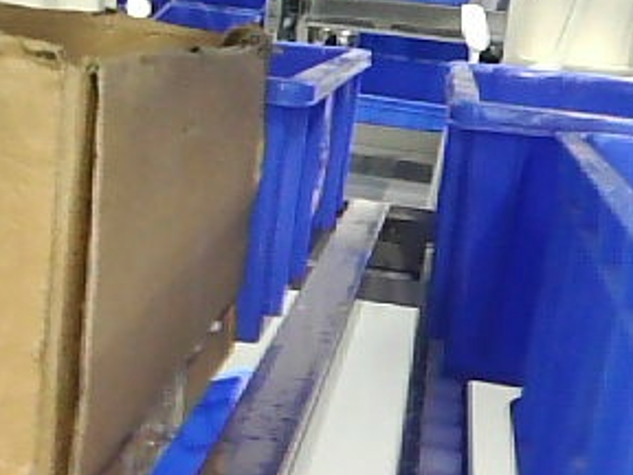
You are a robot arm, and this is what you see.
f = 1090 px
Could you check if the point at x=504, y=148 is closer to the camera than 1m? yes
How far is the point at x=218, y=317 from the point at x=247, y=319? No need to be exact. I'd say 7cm.
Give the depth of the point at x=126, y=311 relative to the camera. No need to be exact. The camera is 40cm from the point at x=126, y=311.
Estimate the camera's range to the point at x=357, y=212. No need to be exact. Around 97cm.
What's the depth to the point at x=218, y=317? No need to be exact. Looks like 61cm.
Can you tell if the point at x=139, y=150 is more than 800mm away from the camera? no
